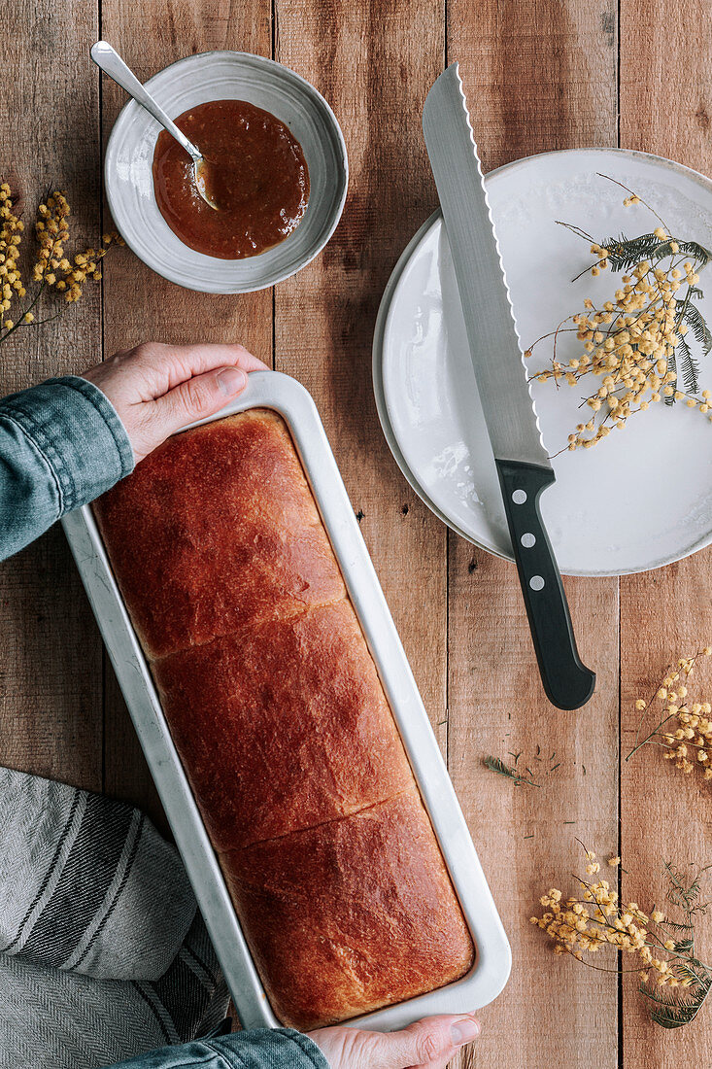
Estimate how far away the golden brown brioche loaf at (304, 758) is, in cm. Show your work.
Opposite edges: (175, 435), (378, 1007)
Actual span across the line of sight ~ 29.2 cm
Apparent span = sqrt((378 - 175)**2 + (1007 - 435)**2) = 607 px
Focal length ~ 1710 px
Distance = focal length * actual span / apparent span = 1710 * 29.2 / 607 = 82.3 cm
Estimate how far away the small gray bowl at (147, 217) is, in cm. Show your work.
Opposite edges: (105, 172), (348, 172)
Actual span across the line of sight ~ 12.3 cm
Apparent span = 348 - 105 = 243 px
Distance = focal length * actual span / apparent span = 1710 * 12.3 / 243 = 86.6 cm
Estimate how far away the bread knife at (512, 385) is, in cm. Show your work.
Opposite edges: (439, 76), (577, 706)
Actual span across the line of sight ~ 32.2 cm
Apparent span = sqrt((577 - 439)**2 + (706 - 76)**2) = 645 px
Distance = focal length * actual span / apparent span = 1710 * 32.2 / 645 = 85.4 cm
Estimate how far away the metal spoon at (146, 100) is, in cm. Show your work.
Opposite edges: (91, 47), (217, 206)
Actual span across the line of sight ~ 10.0 cm
Apparent span = sqrt((217 - 91)**2 + (206 - 47)**2) = 203 px
Distance = focal length * actual span / apparent span = 1710 * 10.0 / 203 = 84.2 cm
